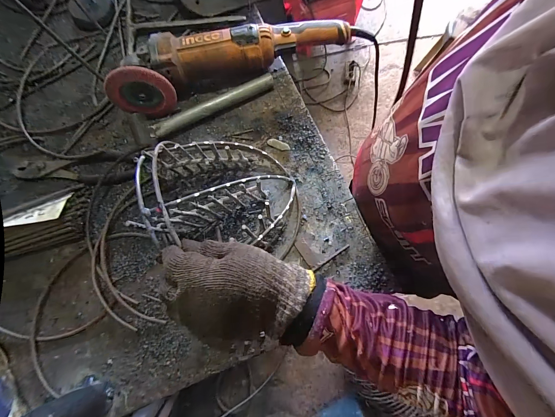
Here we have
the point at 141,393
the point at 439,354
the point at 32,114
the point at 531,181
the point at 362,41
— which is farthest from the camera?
the point at 362,41

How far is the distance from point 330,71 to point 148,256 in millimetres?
1442

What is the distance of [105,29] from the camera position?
47.7 centimetres

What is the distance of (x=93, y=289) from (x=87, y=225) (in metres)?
0.098

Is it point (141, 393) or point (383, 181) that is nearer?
point (383, 181)

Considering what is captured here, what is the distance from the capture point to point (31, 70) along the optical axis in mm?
462

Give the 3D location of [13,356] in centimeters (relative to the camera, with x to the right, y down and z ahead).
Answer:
(-36.1, 20.2, 36.3)

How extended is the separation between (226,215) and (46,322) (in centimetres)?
29.1

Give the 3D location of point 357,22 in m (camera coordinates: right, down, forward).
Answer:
(0.486, -1.124, 1.534)

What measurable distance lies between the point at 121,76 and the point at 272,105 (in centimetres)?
22.4

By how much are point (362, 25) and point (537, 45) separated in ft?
5.753

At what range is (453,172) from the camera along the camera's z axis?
183 mm

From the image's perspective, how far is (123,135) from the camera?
1.457ft

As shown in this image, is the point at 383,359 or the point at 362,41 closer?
the point at 383,359

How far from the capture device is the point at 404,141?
0.274 m

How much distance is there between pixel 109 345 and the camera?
1.199 ft

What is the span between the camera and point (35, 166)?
1.370ft

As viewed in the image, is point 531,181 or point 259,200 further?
point 259,200

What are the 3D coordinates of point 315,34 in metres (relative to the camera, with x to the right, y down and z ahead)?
(0.063, -0.287, 0.421)

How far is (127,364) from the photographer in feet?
1.174

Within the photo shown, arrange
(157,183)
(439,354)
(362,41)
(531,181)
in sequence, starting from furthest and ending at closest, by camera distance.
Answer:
1. (362,41)
2. (157,183)
3. (439,354)
4. (531,181)

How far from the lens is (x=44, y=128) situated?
0.441 m

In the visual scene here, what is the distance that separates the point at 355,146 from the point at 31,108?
4.078 ft
